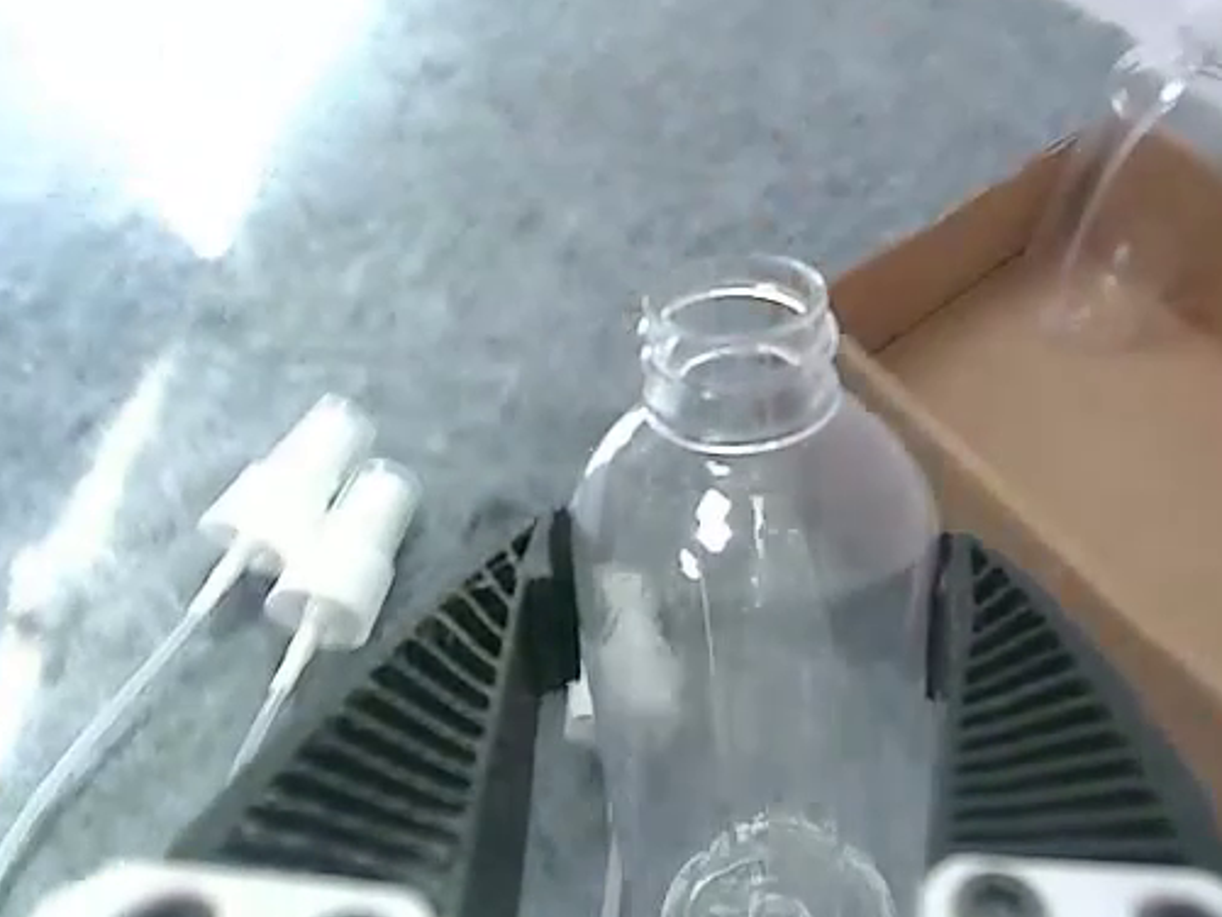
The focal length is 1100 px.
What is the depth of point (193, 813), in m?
0.219
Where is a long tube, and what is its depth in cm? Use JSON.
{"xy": [71, 767], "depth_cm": 22.0}
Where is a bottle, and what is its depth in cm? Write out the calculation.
Position in the image: (754, 523)
Edge pixels: (579, 587), (930, 587)
Apparent span = 930 - 579 = 351 px
Actual span ~ 4.0 cm
Depth = focal length * actual span / apparent span = 1100 * 4.0 / 351 = 12.5 cm
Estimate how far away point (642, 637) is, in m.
0.123
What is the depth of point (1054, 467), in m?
0.295
